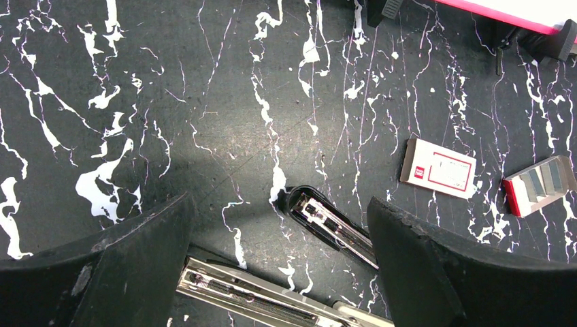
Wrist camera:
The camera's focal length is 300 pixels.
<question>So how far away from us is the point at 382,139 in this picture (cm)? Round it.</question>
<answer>26</answer>
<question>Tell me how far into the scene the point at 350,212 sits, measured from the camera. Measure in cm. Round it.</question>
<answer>25</answer>
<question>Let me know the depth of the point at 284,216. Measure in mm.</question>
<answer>233</answer>
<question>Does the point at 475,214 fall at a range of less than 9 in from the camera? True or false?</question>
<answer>false</answer>
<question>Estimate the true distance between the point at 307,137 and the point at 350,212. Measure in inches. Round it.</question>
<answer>3</answer>
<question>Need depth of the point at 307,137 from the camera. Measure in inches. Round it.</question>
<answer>9</answer>
